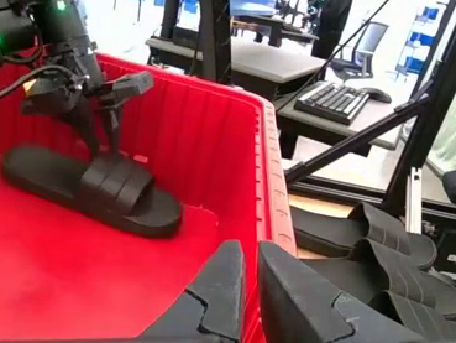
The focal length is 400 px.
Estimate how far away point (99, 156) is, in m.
0.515
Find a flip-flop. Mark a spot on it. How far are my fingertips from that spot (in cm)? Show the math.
Where the fingertips would meet: pixel (250, 253), depth: about 11.0 cm
Flip-flop: pixel (106, 187), depth: about 48.4 cm
Ahead = object depth - fingertip depth = 48.4 - 11.0 = 37.4 cm
Right of the fingertips: about -13.9 cm
Down from the fingertips: about -1.4 cm
Straight-line distance = sqrt(ahead^2 + right^2 + down^2) = sqrt(37.4^2 + (-13.9)^2 + (-1.4)^2) = 39.9 cm
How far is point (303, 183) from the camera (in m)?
0.828
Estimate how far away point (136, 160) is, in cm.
56.6
